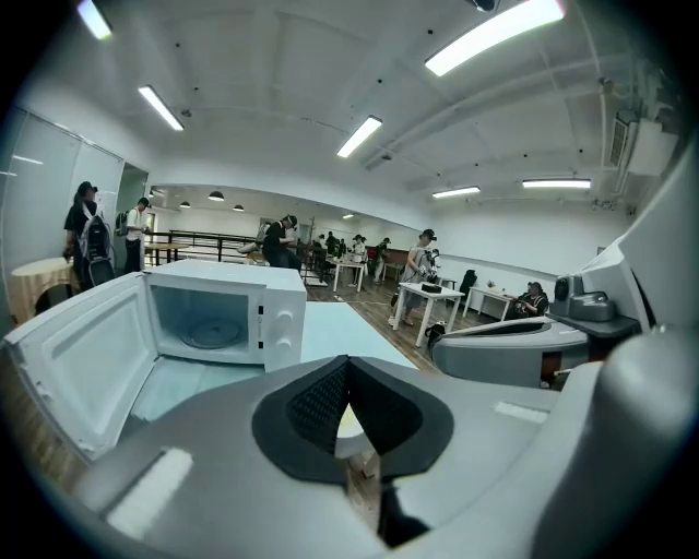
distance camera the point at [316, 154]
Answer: 3.50 metres
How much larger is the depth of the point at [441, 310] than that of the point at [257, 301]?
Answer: 3.37 metres
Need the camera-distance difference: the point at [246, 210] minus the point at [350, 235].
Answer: -1.40 metres
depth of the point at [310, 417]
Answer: 0.06 metres
